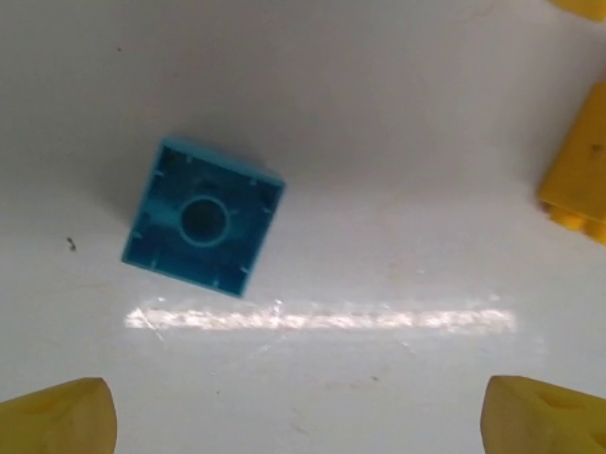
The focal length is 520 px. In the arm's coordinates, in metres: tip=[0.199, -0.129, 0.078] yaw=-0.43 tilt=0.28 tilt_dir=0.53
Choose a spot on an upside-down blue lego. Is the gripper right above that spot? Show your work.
Upside-down blue lego: pixel (205, 218)
Going straight down, the gripper lands at: (261, 281)
Gap right in the image ≈ -0.016 m
Gap up in the image ≈ 0.025 m
Image right, in the arm's axes = (cos(yaw), sin(yaw)) = (cos(-0.43), sin(-0.43)) = (0.909, -0.417)
Image up, in the arm's axes = (-sin(yaw), cos(yaw)) = (0.417, 0.909)
Move = gap right × image right + gap up × image up = -0.016 × (0.909, -0.417) + 0.025 × (0.417, 0.909) = (-0.004, 0.029) m
Target = tip + move = (0.199, -0.129) + (-0.004, 0.029) = (0.195, -0.100) m
Distance to move = √((-0.004)² + 0.029²) = 0.029 m
Lined up (within 0.02 m)? 0.029 ≥ 0.02, so no
